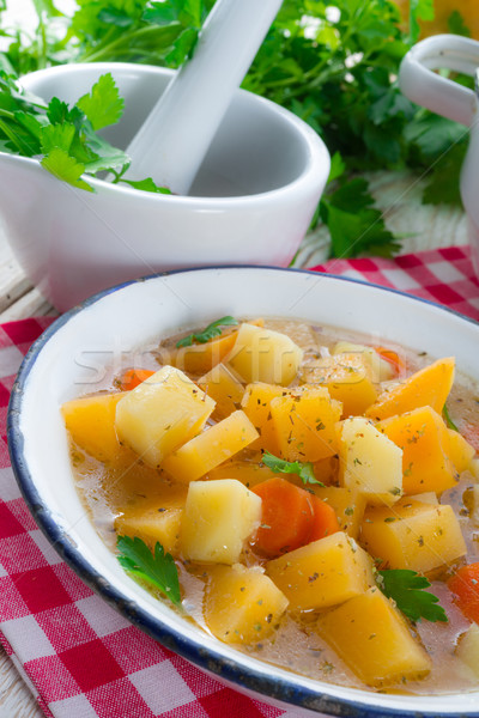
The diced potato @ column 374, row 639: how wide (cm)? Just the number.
1.9
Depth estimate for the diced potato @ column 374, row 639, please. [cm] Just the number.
30.3
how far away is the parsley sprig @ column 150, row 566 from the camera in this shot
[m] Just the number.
0.314
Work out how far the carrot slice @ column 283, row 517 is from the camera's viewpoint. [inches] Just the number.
12.9
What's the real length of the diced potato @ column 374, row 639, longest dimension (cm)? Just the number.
2.9
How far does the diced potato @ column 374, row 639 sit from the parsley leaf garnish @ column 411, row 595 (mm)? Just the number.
20
